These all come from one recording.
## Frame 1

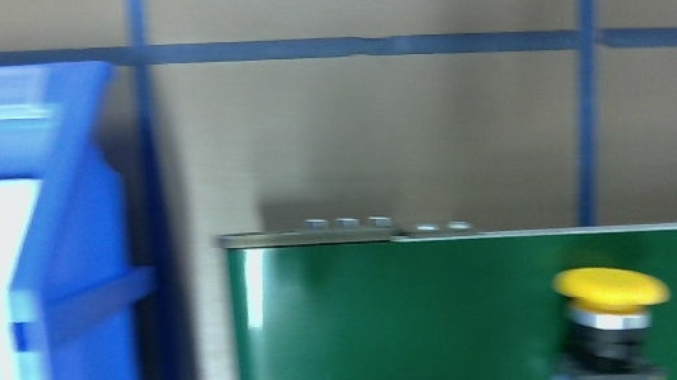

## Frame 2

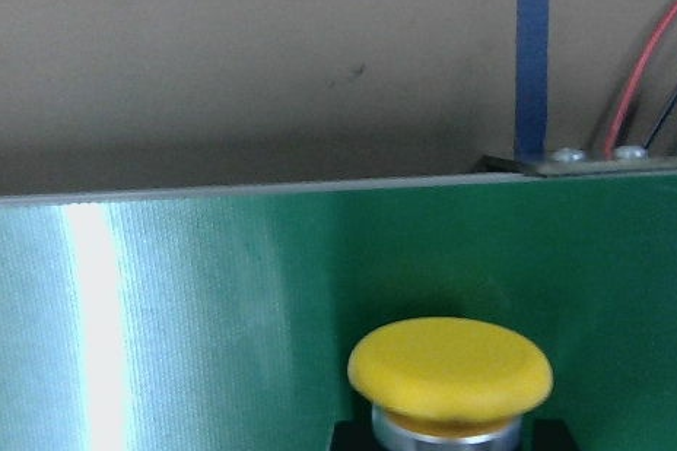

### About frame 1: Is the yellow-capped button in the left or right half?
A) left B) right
B

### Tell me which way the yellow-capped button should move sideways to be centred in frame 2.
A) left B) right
A

